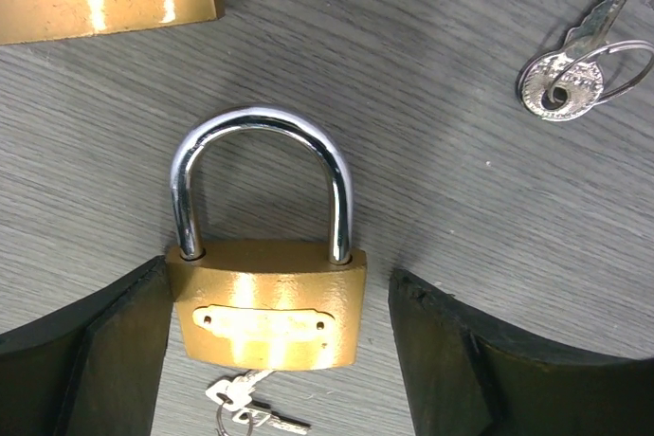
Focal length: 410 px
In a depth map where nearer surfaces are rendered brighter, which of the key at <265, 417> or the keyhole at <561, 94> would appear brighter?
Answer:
The keyhole
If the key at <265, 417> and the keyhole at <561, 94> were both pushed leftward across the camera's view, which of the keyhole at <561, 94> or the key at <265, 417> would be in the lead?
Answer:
The key
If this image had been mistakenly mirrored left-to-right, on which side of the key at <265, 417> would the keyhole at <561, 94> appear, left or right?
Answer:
Left
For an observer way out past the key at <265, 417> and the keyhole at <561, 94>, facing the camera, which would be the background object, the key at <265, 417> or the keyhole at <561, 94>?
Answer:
The keyhole
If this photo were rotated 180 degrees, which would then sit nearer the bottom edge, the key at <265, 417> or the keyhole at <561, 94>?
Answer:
The keyhole
